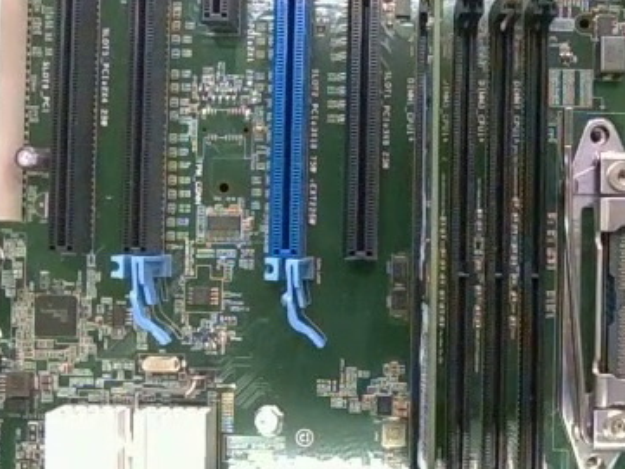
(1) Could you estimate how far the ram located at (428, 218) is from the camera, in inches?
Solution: 7.4 inches.
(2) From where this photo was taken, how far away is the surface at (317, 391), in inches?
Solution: 7.7 inches.
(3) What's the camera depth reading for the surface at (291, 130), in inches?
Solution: 7.6 inches.
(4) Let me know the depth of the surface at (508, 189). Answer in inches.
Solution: 7.4 inches.
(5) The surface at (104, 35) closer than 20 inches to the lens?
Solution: Yes.
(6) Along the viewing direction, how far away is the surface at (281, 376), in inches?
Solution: 7.7 inches.
